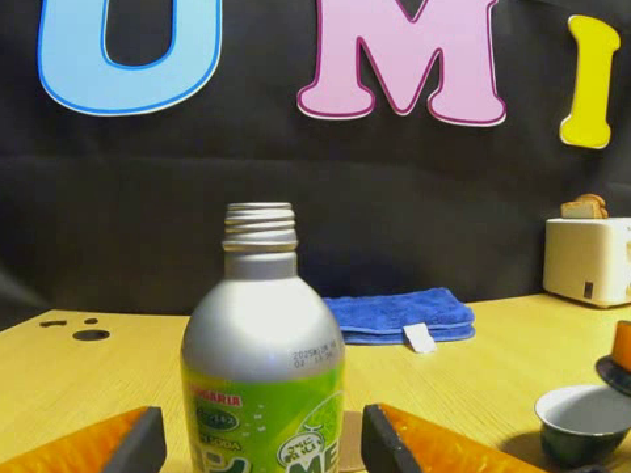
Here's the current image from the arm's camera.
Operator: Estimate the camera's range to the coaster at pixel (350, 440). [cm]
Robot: 30.6cm
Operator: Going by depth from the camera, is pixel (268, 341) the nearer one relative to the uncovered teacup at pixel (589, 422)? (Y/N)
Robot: Y
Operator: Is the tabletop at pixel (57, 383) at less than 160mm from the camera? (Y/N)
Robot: N
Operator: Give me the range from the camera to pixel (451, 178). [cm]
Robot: 69.3cm
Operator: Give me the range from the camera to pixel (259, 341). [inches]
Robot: 5.4in
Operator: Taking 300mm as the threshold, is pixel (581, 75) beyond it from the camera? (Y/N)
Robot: Y
